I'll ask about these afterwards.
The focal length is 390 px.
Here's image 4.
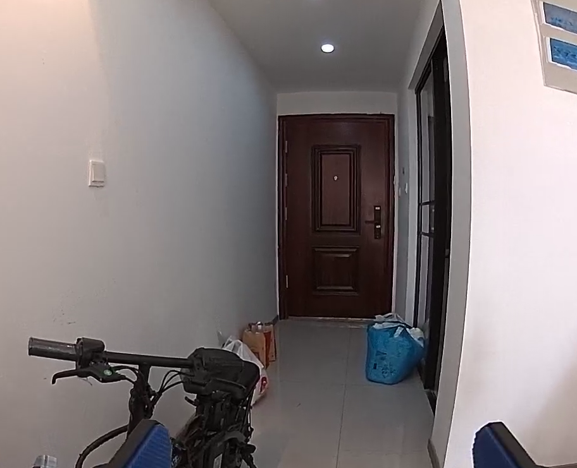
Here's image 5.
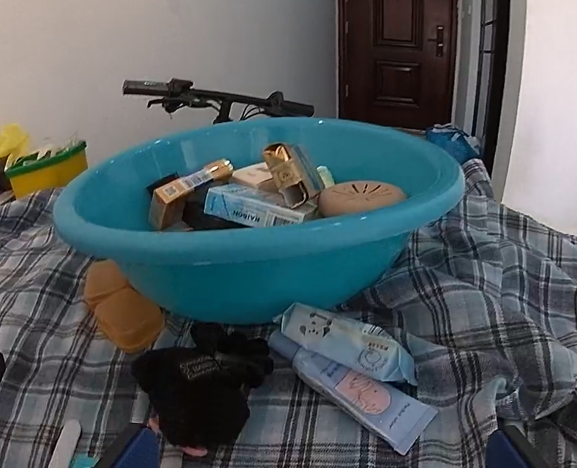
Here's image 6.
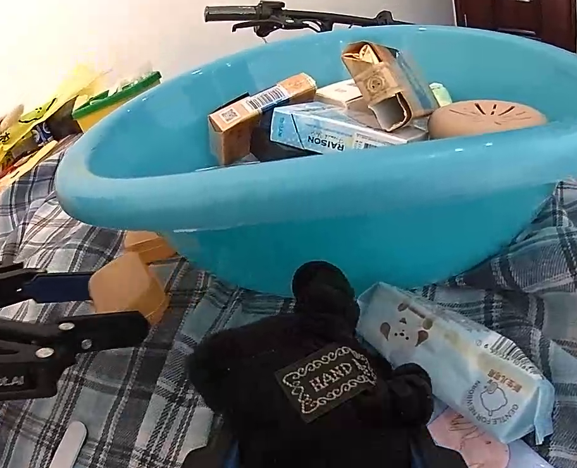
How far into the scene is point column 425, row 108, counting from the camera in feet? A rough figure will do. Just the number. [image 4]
9
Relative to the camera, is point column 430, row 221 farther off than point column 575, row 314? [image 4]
Yes.
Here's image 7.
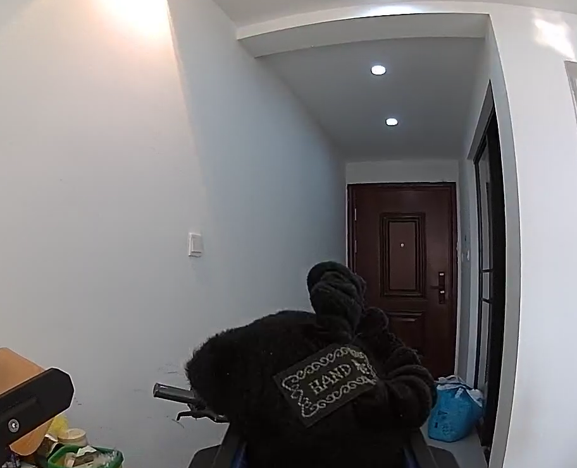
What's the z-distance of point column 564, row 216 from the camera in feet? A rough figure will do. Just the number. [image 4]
4
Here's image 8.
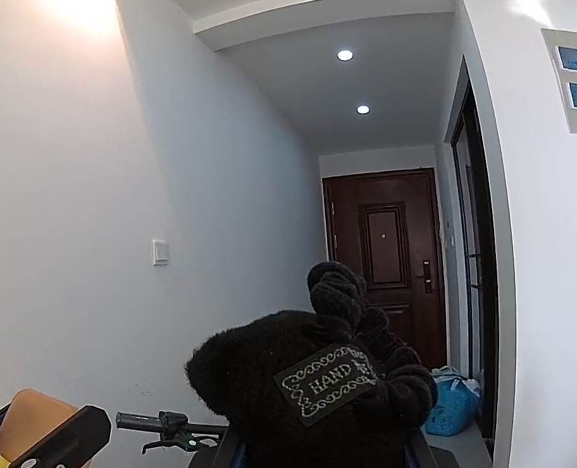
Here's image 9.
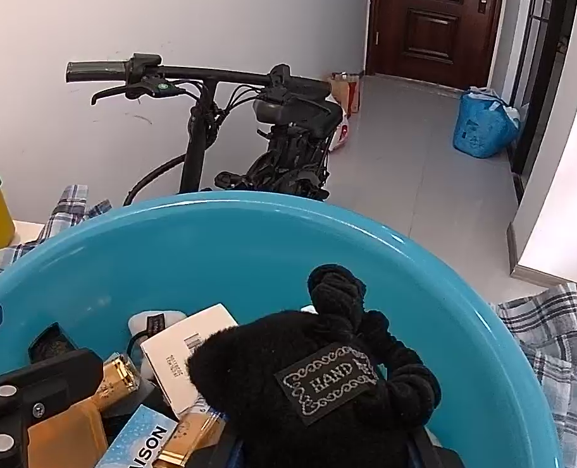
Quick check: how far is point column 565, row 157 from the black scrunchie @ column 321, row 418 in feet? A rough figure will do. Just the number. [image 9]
4
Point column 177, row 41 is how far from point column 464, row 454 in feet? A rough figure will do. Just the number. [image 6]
4
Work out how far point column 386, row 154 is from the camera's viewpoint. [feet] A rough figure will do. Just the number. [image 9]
7
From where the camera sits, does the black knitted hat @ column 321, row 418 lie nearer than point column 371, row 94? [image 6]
Yes.
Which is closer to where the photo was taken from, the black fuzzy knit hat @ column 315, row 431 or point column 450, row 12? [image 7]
black fuzzy knit hat @ column 315, row 431
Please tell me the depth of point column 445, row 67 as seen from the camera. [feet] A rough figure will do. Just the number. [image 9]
11
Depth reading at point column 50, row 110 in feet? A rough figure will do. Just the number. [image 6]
2
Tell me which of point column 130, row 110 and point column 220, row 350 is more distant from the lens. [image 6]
point column 130, row 110
